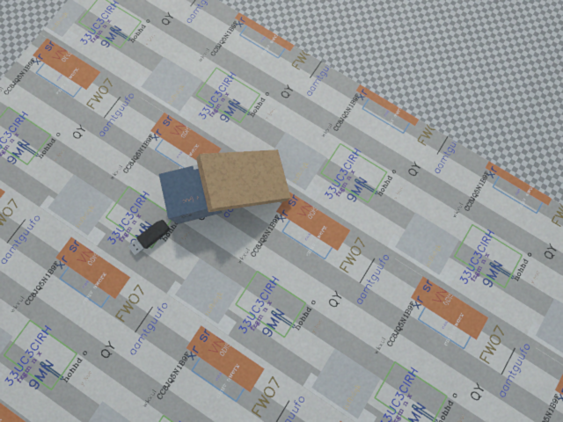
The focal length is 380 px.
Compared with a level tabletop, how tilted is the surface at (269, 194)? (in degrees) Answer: 30
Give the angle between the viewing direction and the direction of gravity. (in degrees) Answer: 10
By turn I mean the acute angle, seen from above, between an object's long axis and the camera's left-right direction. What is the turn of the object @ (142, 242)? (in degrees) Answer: 40
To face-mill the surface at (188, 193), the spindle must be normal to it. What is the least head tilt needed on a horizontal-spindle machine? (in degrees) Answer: 90
